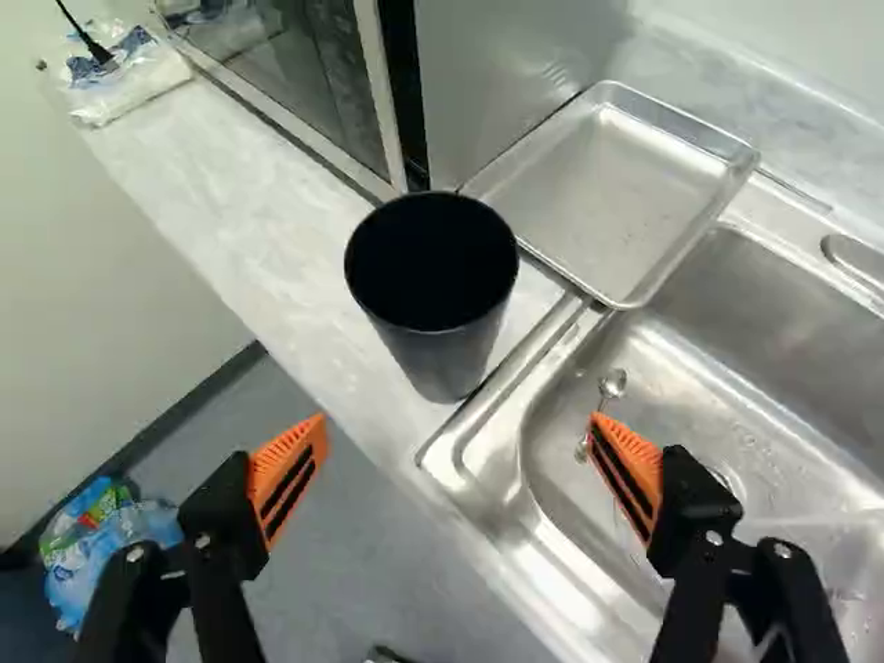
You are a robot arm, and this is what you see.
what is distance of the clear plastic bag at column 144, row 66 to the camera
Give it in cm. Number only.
47.5

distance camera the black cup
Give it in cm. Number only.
23.5

